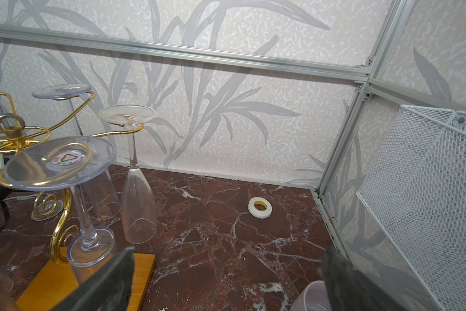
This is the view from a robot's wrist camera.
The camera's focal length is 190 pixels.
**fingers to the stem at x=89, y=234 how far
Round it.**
The stem at x=89, y=234 is 18 cm away.

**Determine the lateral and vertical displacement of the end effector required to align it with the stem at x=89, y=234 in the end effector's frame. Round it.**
Move 14 cm left and 8 cm down.

